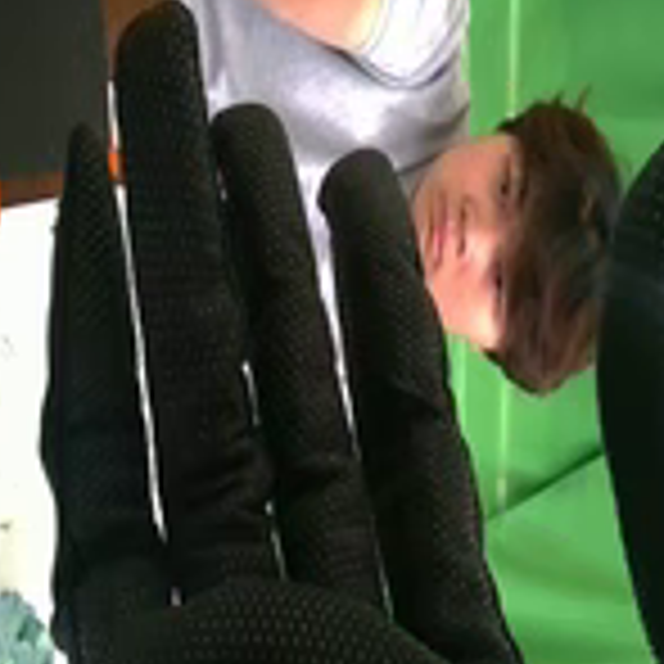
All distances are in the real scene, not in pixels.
The spot at (589,97) and the spot at (575,584) sit about 81 cm from each other.
In the depth comparison of the spot at (575,584) and the spot at (616,24), the closer one is the spot at (616,24).
Of the two, the spot at (575,65) and the spot at (33,422), the farther is the spot at (575,65).
From the viewpoint of this photo, the spot at (589,97) is 125 cm away.
Looking through the camera, the spot at (589,557) is about 156 cm away.
distance from the spot at (616,24) to the spot at (575,65) is roughly 10 cm
The photo places the spot at (29,435) at a depth of 25 cm.
The real-world distance between the spot at (589,557) and the spot at (29,435) is approximately 164 cm.
